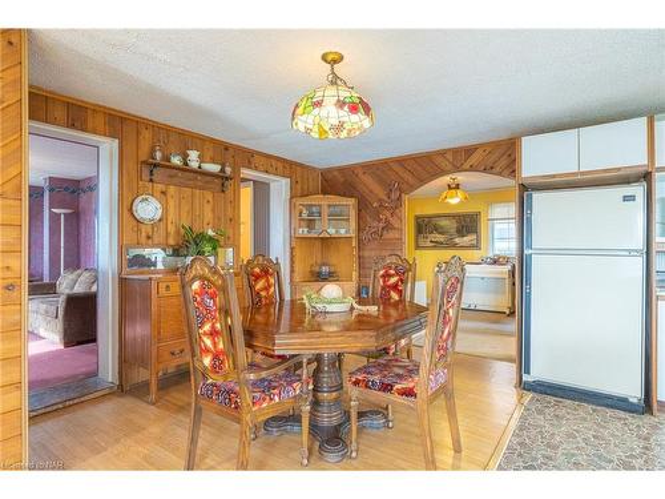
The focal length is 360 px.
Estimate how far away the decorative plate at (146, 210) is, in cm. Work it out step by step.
Edge pixels: (131, 209), (162, 209)
True size ≈ 27.5 cm
Size in pixels = 162 - 131 = 31 px
Depth = focal length · true size / size in pixels = 360 · 27.5 / 31 = 319.4 cm
